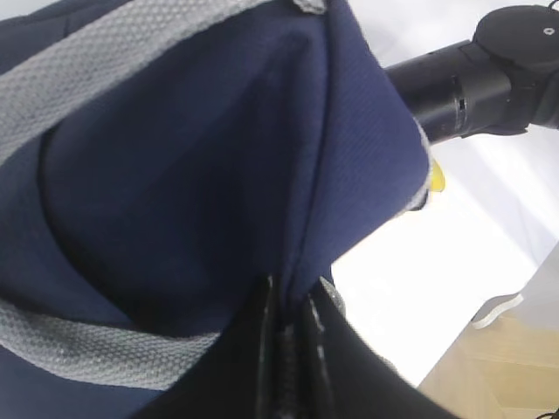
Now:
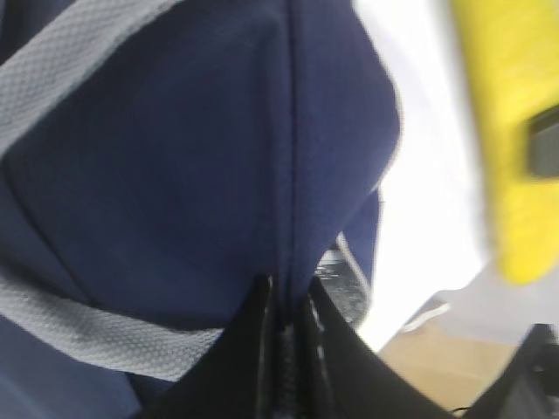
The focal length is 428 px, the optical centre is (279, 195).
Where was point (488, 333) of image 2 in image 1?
out of view
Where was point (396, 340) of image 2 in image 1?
[469, 336]
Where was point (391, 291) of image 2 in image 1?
[435, 301]
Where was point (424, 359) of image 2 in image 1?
[502, 355]
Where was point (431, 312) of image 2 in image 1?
[502, 305]
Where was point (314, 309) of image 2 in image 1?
on the gripper
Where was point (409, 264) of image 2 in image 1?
[452, 268]
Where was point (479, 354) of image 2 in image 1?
out of view
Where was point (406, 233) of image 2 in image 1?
[445, 234]
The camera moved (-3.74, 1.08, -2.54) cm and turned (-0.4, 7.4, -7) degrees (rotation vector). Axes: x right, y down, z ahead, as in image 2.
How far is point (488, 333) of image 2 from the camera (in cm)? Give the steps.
Match in image 1: out of view, so can't triangulate
Depth ≈ 136.4 cm
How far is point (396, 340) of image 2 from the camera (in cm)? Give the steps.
Match in image 1: (469, 336)
Lens distortion: small
Corrected for the turn = (469, 336) rotated by (0.4, -7.4, 7) degrees = (389, 344)
Parallax in x = 389 - 396 = -7 px, too small to triangulate
Depth ≈ 151.8 cm
